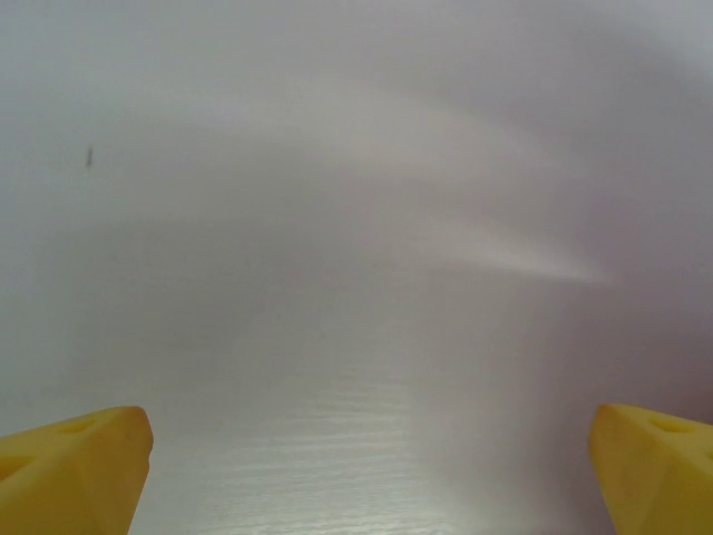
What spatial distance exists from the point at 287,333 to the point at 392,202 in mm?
65

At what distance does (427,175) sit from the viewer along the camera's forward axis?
0.585ft

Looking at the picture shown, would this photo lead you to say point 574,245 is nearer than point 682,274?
Yes

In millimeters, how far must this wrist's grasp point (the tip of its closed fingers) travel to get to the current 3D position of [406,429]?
72

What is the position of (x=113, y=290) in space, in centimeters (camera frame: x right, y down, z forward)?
(-7.2, 0.7, 13.1)

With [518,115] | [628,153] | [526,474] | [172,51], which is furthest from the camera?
[628,153]

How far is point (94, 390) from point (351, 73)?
0.469 feet

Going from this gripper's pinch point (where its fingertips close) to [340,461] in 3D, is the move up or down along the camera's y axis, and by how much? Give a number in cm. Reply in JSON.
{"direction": "down", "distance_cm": 3.2}

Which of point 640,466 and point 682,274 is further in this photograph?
point 682,274

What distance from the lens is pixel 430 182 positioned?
17.8 cm

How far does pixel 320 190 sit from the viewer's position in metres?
0.160

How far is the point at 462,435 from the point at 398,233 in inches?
3.20

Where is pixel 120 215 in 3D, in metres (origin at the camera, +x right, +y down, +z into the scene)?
(-0.072, -0.016, 0.135)

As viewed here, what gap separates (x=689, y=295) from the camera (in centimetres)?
22.8

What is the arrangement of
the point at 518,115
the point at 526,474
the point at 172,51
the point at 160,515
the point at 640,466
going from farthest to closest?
1. the point at 518,115
2. the point at 526,474
3. the point at 172,51
4. the point at 160,515
5. the point at 640,466

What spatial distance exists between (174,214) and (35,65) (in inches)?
2.37

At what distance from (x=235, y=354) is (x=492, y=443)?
10.6 centimetres

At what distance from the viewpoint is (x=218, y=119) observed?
0.494 feet

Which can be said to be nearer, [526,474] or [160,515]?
[160,515]

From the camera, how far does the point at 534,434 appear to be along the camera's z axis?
0.587 ft

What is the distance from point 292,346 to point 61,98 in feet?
0.348

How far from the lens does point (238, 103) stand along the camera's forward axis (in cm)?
15.4

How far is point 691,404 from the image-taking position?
0.217 m

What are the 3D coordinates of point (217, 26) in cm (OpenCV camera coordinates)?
(-4.8, -8.6, 15.5)

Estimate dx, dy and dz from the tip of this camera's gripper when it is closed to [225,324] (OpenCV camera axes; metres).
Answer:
(-0.043, -0.016, 0.048)

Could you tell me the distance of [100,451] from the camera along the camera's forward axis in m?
0.078

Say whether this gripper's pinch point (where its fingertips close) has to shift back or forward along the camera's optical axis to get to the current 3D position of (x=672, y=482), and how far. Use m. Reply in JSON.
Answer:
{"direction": "back", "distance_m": 0.023}
